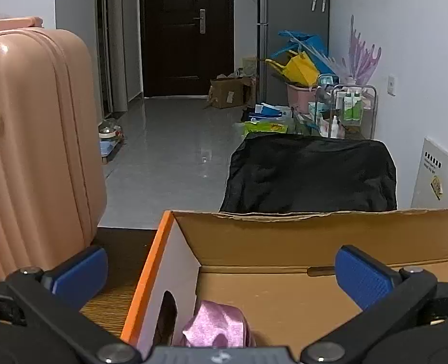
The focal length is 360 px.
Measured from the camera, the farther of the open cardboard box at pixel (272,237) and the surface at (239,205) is the surface at (239,205).
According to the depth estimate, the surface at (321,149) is 1042 millimeters from the camera.
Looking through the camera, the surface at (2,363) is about 50 millimeters away.
